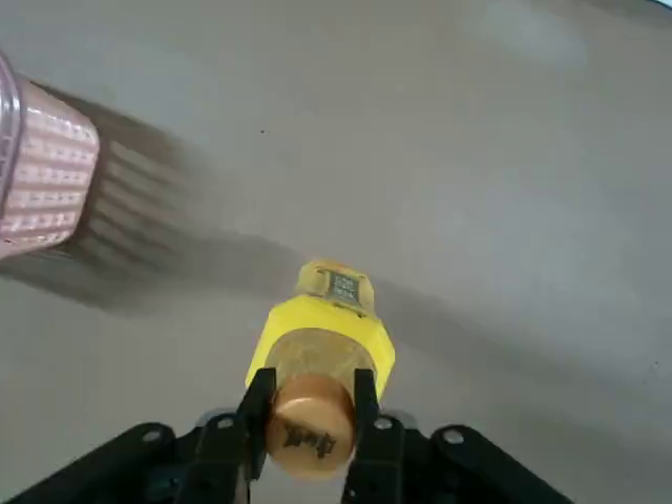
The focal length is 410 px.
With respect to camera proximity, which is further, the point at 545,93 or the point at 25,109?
the point at 545,93

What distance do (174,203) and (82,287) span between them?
0.478 feet

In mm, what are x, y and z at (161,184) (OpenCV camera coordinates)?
(-200, -83, 459)

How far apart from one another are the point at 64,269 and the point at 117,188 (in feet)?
0.367

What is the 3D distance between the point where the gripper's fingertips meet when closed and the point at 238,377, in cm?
36.3

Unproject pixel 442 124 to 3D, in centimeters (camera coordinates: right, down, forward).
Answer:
(12.1, -15.4, 46.9)

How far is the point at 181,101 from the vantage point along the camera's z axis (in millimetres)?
450

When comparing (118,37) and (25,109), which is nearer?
(25,109)

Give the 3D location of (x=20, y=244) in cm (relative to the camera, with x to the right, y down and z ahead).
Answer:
(-26.7, -1.2, 33.9)

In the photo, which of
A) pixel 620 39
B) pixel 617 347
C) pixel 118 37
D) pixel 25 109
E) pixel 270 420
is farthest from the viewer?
pixel 617 347

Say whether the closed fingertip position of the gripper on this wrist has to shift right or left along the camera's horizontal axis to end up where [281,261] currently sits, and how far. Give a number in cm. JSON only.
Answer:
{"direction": "left", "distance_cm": 5.7}

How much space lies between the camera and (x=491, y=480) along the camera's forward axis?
3.38 inches

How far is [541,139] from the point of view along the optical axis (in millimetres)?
476

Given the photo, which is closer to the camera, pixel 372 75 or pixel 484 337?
pixel 372 75

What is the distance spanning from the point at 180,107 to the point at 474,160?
1.115 ft

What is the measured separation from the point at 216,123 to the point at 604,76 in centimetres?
45.2

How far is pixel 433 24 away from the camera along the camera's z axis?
17.93 inches

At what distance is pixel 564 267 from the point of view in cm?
49.6

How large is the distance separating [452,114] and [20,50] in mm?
477

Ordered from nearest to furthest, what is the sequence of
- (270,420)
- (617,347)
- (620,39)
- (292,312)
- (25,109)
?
(270,420)
(292,312)
(25,109)
(620,39)
(617,347)

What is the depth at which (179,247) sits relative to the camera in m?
0.468

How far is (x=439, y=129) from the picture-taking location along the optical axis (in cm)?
46.9

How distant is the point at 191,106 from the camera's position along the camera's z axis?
17.78 inches

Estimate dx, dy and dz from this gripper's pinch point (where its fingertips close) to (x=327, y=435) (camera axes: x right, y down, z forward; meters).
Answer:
(0.005, 0.005, -0.028)

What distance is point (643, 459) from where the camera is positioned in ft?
1.743

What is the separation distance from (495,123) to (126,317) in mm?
486

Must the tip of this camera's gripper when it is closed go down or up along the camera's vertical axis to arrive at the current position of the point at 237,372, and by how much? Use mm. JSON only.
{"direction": "down", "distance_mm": 87}
